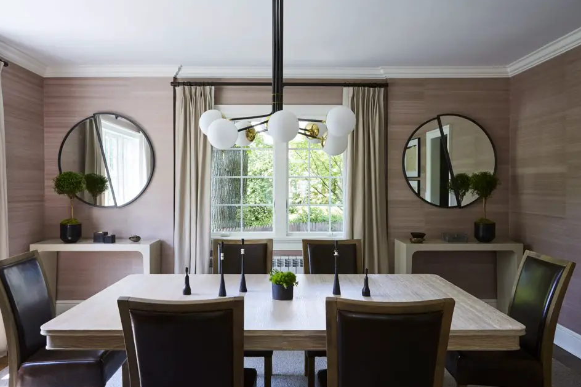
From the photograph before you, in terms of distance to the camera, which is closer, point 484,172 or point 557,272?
point 557,272

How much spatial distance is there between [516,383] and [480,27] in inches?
97.2

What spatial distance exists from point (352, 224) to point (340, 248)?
1.03 meters

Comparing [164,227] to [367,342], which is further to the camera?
[164,227]

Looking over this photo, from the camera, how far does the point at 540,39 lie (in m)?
3.44

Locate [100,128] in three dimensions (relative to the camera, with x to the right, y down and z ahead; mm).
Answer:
(-1932, -656, 4195)

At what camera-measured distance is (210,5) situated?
9.09 feet

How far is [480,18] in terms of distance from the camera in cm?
301

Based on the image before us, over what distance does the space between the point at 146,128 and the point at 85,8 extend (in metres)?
1.53

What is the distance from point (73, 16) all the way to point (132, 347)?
2471 mm

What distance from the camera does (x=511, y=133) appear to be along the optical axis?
14.0ft

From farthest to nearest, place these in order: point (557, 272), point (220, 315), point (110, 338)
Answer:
point (557, 272) → point (110, 338) → point (220, 315)

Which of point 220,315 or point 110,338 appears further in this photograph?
point 110,338

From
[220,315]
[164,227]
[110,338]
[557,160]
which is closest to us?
[220,315]

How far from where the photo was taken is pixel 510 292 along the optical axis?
4130mm

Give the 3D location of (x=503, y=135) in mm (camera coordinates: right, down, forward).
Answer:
(2155, -588, 4287)

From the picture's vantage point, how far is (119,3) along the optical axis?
2717 mm

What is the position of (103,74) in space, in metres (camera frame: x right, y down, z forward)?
(-1.88, -1.20, 4.15)

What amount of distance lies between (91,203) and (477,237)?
3798mm

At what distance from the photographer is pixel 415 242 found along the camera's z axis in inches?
155

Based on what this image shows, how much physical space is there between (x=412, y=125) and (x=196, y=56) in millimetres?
2232

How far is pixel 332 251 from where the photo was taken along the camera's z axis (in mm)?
3165

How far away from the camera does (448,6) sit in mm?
2799
